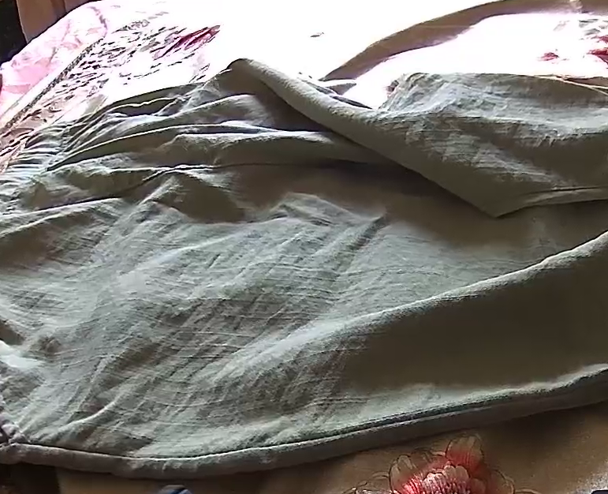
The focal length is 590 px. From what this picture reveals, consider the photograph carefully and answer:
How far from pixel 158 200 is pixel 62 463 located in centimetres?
16.7

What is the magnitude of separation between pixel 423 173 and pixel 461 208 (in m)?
0.027

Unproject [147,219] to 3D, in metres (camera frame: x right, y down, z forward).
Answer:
(-0.086, -0.017, 0.317)

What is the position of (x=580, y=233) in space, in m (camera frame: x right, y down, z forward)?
(0.127, -0.010, 0.253)

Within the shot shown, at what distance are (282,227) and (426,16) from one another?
0.428 meters

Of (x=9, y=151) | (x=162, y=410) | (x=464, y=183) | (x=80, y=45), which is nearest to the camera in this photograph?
(x=162, y=410)

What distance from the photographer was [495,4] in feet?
1.941

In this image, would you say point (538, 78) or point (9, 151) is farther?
point (9, 151)

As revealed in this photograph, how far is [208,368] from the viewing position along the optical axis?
0.231m

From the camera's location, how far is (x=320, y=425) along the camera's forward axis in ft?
0.623

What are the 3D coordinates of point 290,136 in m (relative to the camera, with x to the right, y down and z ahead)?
(-0.009, -0.065, 0.343)

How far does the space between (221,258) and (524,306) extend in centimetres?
14.6

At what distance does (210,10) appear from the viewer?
890mm

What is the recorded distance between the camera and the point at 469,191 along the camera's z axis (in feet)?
0.932

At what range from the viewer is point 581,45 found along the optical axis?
46.9 cm

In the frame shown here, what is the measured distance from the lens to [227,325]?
24.8 centimetres

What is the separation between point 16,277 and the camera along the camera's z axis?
0.941ft

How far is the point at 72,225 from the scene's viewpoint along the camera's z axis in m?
0.319

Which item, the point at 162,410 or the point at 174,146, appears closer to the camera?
the point at 162,410

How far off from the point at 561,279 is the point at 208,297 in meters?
0.148

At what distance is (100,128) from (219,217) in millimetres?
199

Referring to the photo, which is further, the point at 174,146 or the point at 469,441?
the point at 174,146

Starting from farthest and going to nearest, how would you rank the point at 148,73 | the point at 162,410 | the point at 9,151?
the point at 148,73 > the point at 9,151 > the point at 162,410
